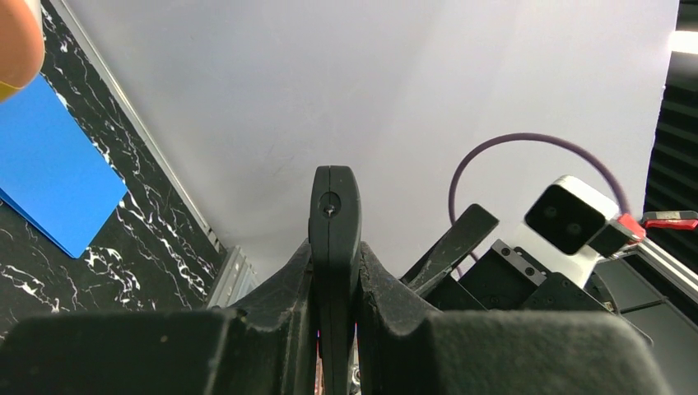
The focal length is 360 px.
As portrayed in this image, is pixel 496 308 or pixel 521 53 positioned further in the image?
pixel 521 53

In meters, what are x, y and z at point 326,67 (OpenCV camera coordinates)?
(-0.030, -0.246, 0.654)

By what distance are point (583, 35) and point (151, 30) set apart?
76.4cm

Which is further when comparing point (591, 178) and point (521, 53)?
point (591, 178)

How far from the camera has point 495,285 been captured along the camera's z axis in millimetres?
252

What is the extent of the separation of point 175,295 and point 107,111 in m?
0.332

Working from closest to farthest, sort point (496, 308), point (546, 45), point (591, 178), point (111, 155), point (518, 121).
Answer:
point (496, 308) → point (111, 155) → point (546, 45) → point (518, 121) → point (591, 178)

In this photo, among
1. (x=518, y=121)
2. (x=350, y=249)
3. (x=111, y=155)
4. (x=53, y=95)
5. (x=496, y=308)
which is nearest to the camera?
(x=350, y=249)

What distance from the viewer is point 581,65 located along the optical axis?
63.8 cm

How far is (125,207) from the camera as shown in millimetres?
565

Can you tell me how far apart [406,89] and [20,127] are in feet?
1.889

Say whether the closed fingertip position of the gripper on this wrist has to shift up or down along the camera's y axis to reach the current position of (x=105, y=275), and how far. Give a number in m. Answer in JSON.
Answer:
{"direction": "down", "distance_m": 0.086}

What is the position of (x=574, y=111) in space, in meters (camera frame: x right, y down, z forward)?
(0.450, -0.173, 0.682)

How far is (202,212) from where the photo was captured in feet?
2.678

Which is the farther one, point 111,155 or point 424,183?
point 424,183

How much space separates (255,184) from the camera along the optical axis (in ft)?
2.562

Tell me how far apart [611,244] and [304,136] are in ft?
1.891

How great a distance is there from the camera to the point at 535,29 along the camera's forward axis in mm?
608

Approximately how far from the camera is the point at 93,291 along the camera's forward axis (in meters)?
0.465

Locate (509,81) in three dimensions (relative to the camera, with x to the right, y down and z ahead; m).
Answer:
(0.308, -0.221, 0.655)

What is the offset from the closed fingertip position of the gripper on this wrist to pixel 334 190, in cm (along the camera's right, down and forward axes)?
(0.0, -2.1, -5.1)

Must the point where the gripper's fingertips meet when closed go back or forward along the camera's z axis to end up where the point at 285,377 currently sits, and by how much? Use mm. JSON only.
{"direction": "back", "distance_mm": 91}

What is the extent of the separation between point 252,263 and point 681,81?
303.6 centimetres

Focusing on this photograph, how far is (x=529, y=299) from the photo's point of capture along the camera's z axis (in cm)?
23.5

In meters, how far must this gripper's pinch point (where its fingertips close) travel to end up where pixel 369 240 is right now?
0.704

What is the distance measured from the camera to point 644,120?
0.691m

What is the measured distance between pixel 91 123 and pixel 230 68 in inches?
9.79
